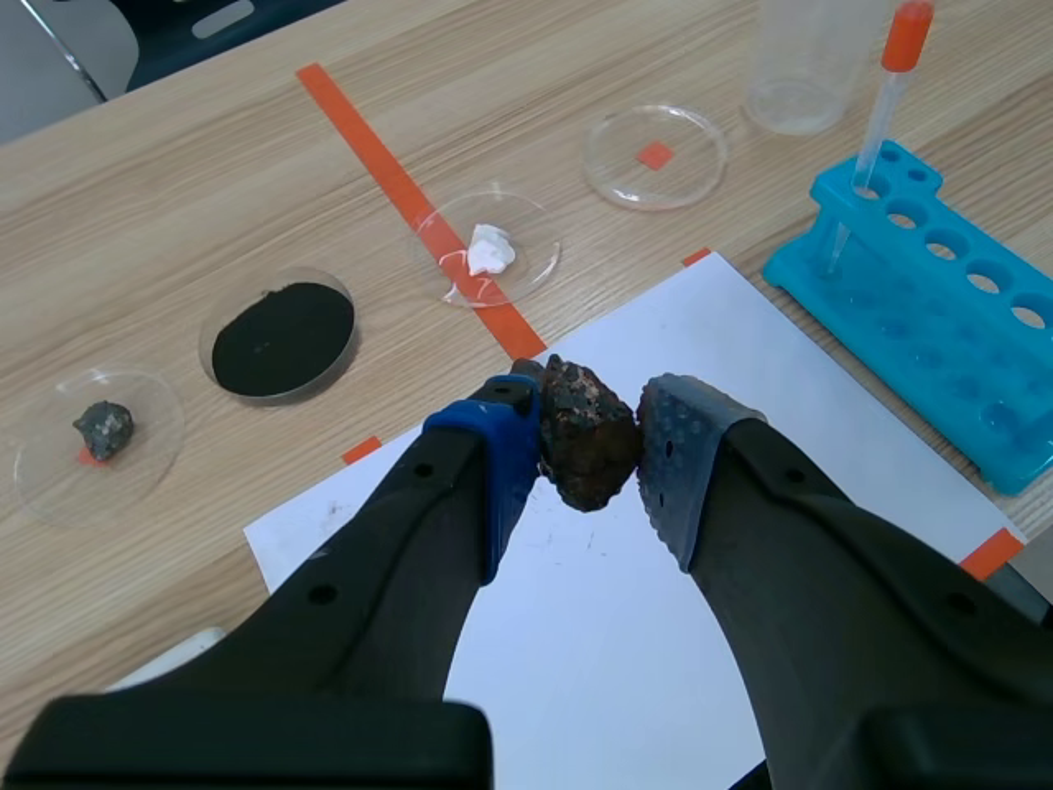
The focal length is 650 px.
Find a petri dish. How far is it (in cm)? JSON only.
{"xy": [655, 157], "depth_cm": 41.5}
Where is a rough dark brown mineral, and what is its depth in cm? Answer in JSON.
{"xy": [107, 427], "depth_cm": 33.0}
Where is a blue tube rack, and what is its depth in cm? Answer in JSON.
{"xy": [963, 354], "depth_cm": 30.9}
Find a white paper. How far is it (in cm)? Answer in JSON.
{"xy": [594, 657], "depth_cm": 27.3}
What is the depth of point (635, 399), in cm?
33.2
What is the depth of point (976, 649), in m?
0.065
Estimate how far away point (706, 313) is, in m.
0.355
